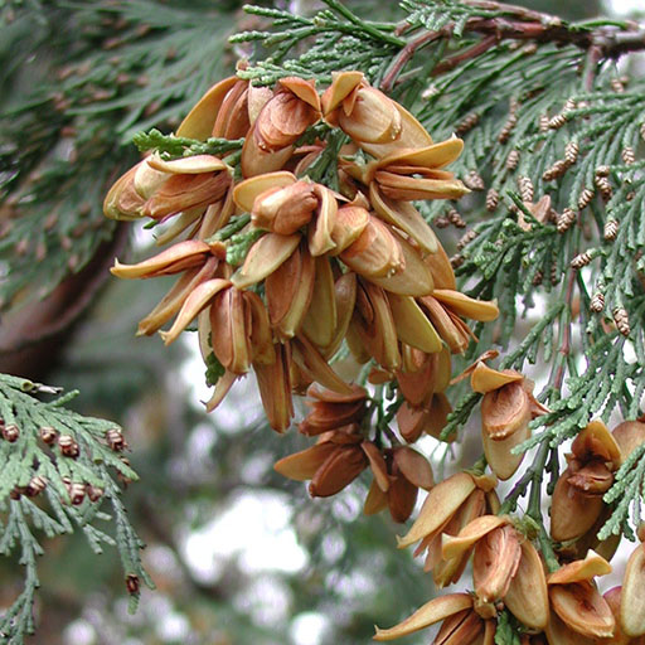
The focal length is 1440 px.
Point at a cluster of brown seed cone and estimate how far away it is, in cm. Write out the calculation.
Location: (305, 246)
Endpoints: (180, 125), (449, 408)
Size in pixels = √((449 - 180)² + (408 - 125)²) = 390 px
Actual size ≈ 8.5 cm
Distance = focal length · actual size / size in pixels = 1440 · 8.5 / 390 = 31.4 cm
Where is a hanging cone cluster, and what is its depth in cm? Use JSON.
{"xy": [407, 319], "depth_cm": 32.0}
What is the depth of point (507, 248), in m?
0.366
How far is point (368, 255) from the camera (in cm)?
30.2
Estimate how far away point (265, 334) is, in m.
0.312
